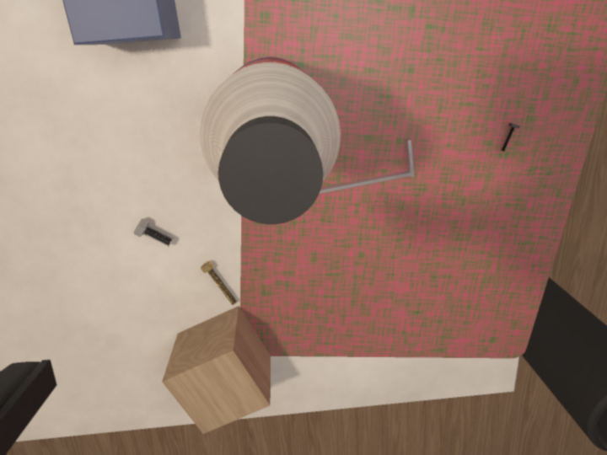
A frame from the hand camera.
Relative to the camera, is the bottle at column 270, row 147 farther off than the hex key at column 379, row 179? nope
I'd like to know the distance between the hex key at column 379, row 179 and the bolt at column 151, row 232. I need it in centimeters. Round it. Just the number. 16
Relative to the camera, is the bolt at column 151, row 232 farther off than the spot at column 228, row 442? nope
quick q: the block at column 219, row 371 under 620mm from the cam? yep
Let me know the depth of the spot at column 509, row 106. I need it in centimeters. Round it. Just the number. 30
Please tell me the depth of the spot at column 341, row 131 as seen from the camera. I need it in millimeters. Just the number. 301
